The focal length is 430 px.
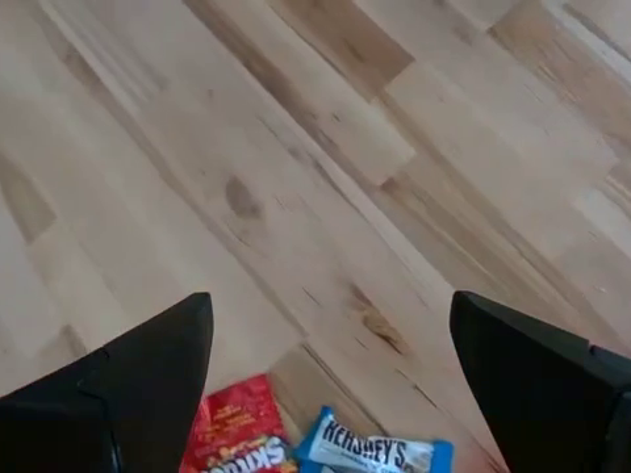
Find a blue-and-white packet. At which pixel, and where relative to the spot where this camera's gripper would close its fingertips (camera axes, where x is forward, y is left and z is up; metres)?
(375,452), offset (0.141, -0.029, -0.108)

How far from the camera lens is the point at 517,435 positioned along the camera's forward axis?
8.2 centimetres

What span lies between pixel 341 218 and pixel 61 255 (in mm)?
211

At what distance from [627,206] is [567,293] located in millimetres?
64

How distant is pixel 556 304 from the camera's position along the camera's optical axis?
0.260 metres

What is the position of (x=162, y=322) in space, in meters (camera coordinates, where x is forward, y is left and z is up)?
(0.085, 0.031, -0.018)

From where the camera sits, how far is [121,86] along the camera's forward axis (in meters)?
0.323

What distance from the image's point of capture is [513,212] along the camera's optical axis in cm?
27.1

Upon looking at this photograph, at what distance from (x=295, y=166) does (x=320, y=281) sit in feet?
0.266

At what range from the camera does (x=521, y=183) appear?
0.893 feet

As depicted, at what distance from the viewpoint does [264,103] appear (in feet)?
0.998

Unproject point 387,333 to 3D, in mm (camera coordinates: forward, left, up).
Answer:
(272, -45, -61)

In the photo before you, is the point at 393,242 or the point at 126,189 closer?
the point at 393,242

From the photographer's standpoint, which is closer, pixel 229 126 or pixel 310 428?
pixel 310 428

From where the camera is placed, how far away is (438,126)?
284mm

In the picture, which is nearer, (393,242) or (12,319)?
(393,242)

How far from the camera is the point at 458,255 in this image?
10.71 inches

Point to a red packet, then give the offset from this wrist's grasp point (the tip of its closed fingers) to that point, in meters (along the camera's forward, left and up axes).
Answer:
(243, 440), offset (0.160, 0.052, -0.112)

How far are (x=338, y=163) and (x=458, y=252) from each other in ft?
0.318
